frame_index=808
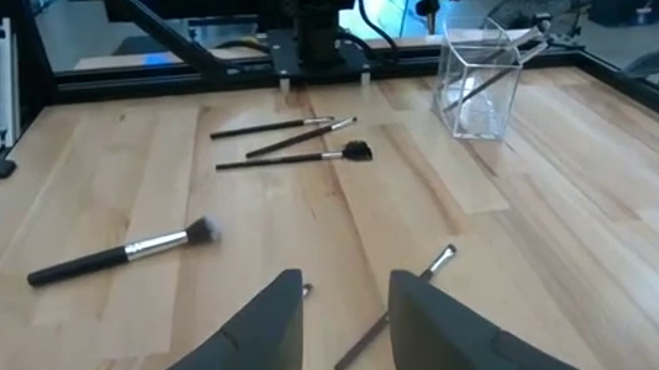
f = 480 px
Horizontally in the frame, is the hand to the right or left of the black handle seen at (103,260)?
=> Right
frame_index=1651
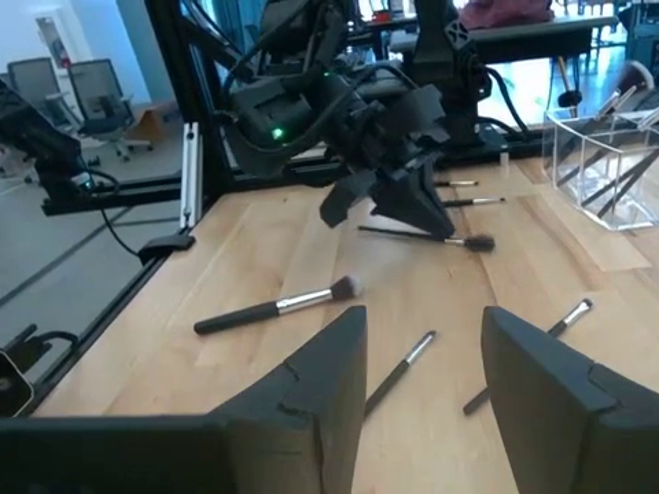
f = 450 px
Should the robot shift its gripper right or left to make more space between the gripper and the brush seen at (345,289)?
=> Right
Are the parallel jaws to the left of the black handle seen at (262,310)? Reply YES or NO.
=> NO
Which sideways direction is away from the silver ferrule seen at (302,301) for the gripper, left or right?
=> Right
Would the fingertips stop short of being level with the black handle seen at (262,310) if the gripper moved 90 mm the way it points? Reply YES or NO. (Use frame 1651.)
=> YES
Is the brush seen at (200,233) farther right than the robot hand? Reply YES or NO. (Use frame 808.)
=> NO
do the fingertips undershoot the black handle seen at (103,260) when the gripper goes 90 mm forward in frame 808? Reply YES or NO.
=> YES
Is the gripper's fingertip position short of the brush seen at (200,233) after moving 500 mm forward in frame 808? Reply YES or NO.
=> NO
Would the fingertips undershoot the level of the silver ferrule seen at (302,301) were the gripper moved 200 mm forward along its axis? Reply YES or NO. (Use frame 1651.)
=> YES
